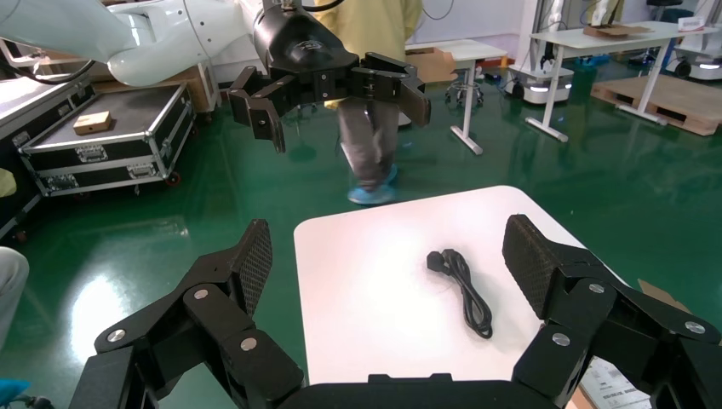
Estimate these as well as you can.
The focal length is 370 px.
Q1. How far from the camera would you say the spot at x=469, y=197 is? I need it in feet. A rough figure will do. Don't use digits.
A1. Three feet.

Q2. What's the spatial distance between the spot at x=593, y=270 and the spot at x=54, y=311? I need it in feet. A rough figure will do. Don't use digits.
A2. Seven feet.

Q3. Can you tell how far the spot at x=347, y=218 is from the camera? I need it in feet. A rough figure will do. Don't use digits.
A3. Three feet.

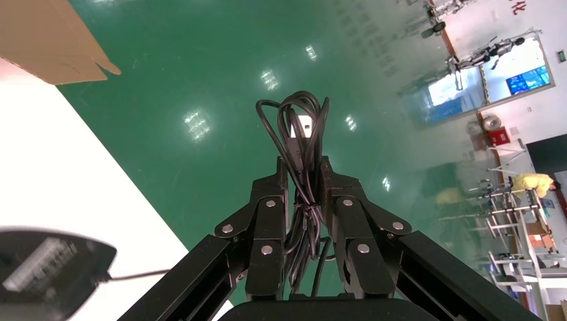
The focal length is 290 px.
Q4. How far from the camera would you say the spot at x=115, y=23 is? I need it in feet. A rough figure will do. Don't use digits.
A4. Two feet.

Q5. What's the spatial distance between the spot at x=115, y=23 and the spot at x=481, y=116? I need it in feet. A rough figure will do. Don't use digits.
A5. Thirteen feet.

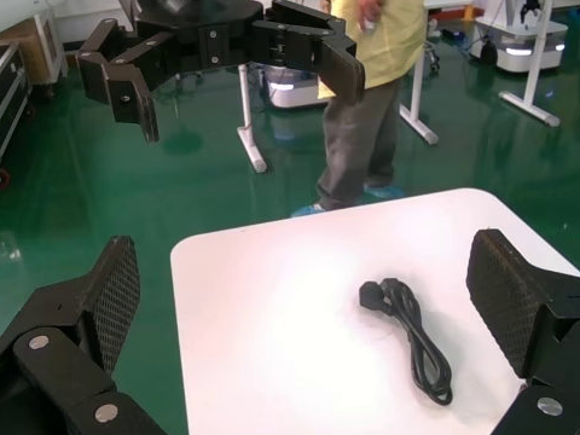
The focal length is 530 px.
Q6. How far from the camera would you say the spot at x=278, y=190 is? I need it in feet. A rough figure will do. Don't use digits.
A6. Eight feet.

Q7. What's the spatial distance between the spot at x=235, y=133 and the spot at x=545, y=185? I need it in feet. A rough figure will do. Don't use digits.
A7. Five feet.

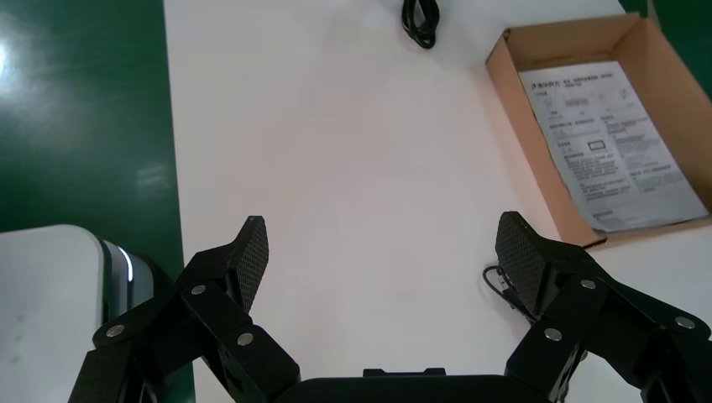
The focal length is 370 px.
Q8. How far from the camera would you say the spot at x=48, y=119 is? I need it in feet. A rough figure will do. Don't use digits.
A8. Four feet.

Q9. What's the spatial distance between the spot at x=410, y=314 and the spot at x=48, y=119? I need it in feet. A rough figure will do. Don't use digits.
A9. Four feet.

